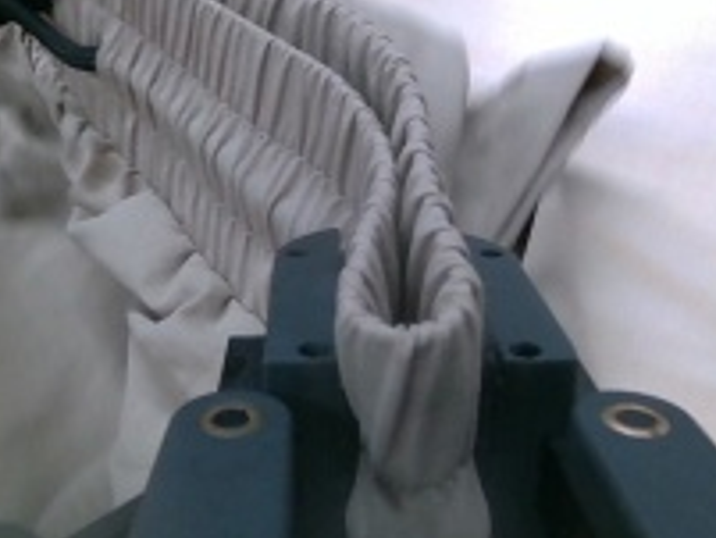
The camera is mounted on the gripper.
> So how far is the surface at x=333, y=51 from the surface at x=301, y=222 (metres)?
0.039 m.
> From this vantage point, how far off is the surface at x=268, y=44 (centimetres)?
17.8 cm.
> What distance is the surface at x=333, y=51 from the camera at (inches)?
6.8 in.
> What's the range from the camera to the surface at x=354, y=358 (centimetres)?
7.6 cm.
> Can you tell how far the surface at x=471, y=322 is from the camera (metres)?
0.076 m.
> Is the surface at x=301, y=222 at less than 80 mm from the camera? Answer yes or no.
No.
